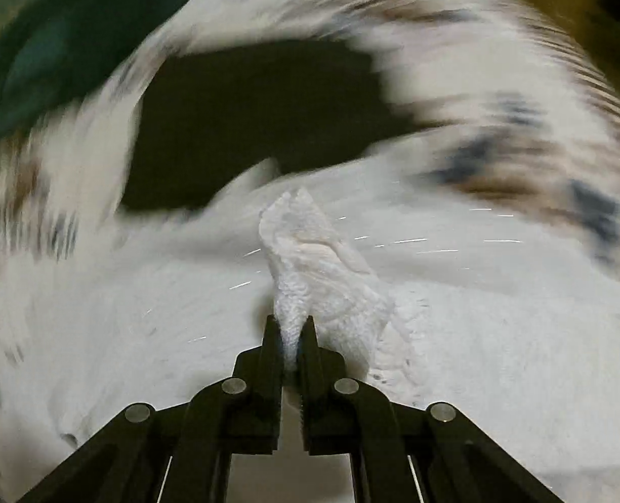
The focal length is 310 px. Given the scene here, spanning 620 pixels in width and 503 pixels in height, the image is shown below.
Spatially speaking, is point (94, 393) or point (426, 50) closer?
point (94, 393)

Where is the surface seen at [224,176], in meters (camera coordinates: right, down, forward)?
(-0.064, -0.056, 0.223)

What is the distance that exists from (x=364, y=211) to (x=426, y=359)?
0.320 feet

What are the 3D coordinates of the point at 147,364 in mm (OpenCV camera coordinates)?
(-111, 79, 183)

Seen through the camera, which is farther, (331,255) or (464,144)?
(464,144)

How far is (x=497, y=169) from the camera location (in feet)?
0.616

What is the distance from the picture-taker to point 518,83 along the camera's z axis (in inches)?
8.43

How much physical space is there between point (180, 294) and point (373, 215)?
0.139 meters

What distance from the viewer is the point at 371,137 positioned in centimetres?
21.0

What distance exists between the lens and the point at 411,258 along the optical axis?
177 mm

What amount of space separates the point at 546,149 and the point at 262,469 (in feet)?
0.995

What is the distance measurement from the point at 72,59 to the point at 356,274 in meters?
0.562

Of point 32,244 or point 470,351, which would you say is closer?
point 470,351

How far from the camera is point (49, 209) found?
0.276 metres

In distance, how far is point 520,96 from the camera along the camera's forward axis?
20.8 centimetres

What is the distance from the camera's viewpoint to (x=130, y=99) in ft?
1.048

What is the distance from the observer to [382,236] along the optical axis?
7.33 inches
